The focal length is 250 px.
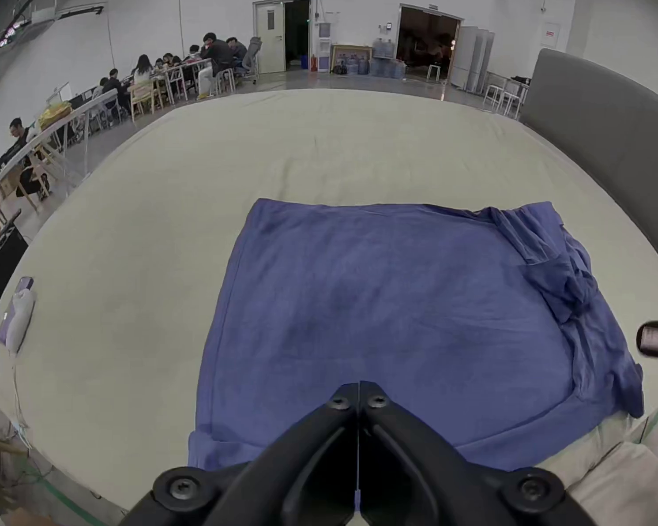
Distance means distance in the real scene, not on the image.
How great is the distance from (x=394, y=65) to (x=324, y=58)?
169.2cm

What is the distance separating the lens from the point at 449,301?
26.2 centimetres

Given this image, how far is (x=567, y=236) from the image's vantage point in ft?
1.032

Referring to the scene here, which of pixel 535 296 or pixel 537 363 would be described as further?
pixel 535 296

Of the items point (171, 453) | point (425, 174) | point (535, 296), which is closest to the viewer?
point (171, 453)

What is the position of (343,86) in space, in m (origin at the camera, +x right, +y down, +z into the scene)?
(0.183, -3.141, 3.779)

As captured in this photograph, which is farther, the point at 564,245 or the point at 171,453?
the point at 564,245

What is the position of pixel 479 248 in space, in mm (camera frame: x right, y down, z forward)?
(215, -23, 318)

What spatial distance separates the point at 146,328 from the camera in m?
0.244

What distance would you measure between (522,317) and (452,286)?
0.101 metres

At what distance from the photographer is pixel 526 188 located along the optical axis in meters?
0.454

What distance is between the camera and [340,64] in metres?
4.728

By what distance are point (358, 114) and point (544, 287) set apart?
0.724 m

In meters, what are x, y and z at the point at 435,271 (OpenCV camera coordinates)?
(0.131, 0.009, 0.292)

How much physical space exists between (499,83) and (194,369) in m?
7.607

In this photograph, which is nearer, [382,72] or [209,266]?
[209,266]

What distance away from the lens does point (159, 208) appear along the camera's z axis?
1.311ft

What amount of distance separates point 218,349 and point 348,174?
1.172 ft

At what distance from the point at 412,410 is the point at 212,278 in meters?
0.266

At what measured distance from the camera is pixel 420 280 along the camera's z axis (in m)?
0.282

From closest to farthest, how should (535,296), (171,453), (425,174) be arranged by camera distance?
1. (171,453)
2. (535,296)
3. (425,174)

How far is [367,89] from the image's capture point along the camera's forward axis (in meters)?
3.656

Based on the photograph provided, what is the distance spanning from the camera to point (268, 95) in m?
0.986
